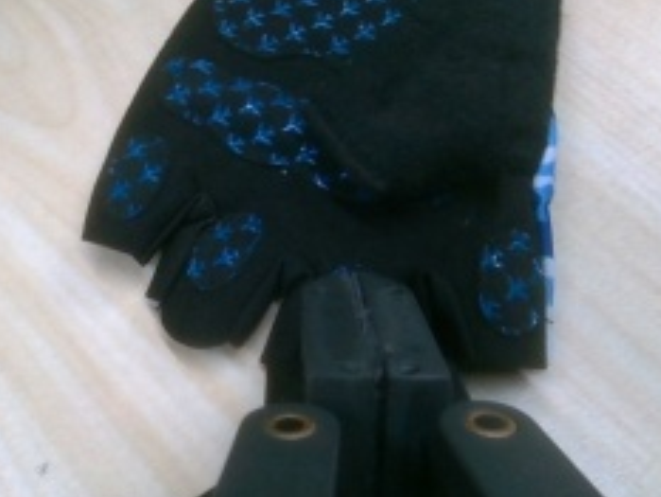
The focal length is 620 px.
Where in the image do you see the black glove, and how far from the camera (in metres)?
(361, 97), 0.128 metres

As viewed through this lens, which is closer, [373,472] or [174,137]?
[373,472]

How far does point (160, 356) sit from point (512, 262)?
6.7 cm

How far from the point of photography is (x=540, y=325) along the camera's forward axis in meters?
0.11

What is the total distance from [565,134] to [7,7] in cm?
13.7

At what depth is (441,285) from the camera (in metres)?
0.10

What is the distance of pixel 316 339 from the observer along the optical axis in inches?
3.19

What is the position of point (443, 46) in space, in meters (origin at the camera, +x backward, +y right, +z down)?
(-0.135, 0.024, -0.043)

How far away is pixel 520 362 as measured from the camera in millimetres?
108

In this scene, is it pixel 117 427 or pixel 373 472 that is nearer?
pixel 373 472

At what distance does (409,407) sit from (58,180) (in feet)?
0.31

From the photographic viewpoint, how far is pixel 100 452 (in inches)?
4.17

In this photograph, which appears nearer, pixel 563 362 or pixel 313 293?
pixel 313 293

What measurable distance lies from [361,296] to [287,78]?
59mm

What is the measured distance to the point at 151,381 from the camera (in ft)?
0.37

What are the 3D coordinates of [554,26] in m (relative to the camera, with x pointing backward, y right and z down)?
(-0.142, 0.049, -0.049)

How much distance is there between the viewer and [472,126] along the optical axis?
0.12m

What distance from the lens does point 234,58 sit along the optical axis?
13.2 centimetres
